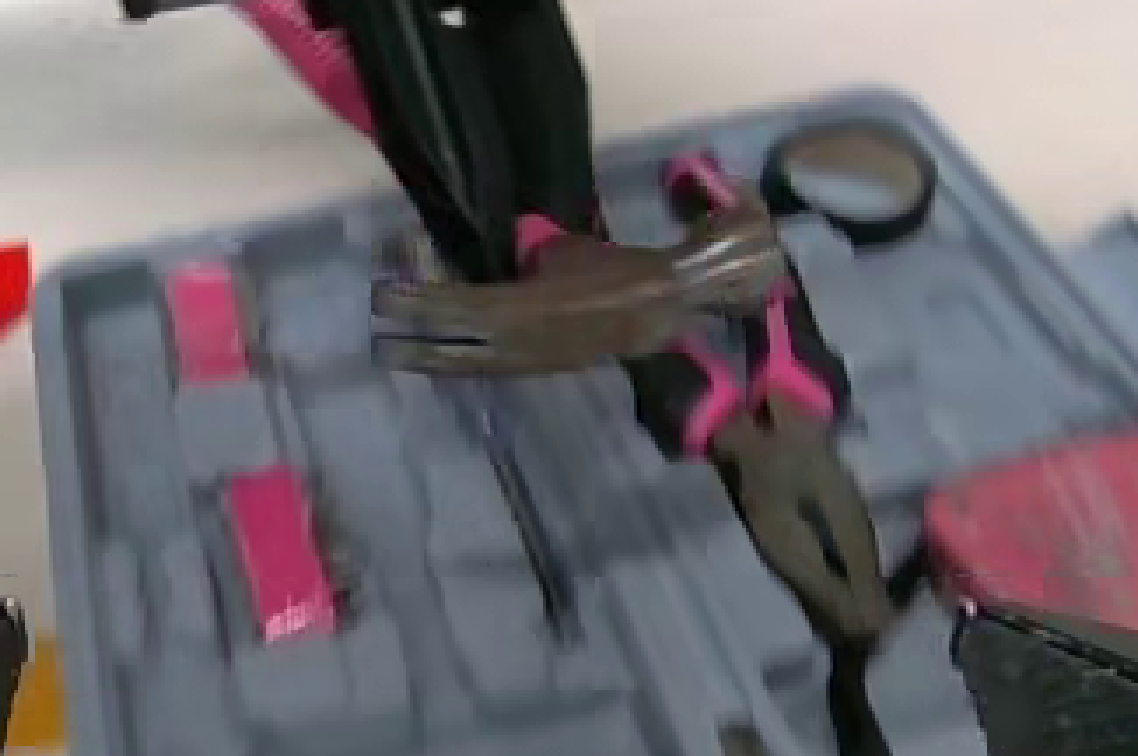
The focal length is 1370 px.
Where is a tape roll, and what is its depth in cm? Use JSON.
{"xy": [852, 176], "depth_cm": 35.8}
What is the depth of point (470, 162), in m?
0.26
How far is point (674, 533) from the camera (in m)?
0.28
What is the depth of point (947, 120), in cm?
39.2
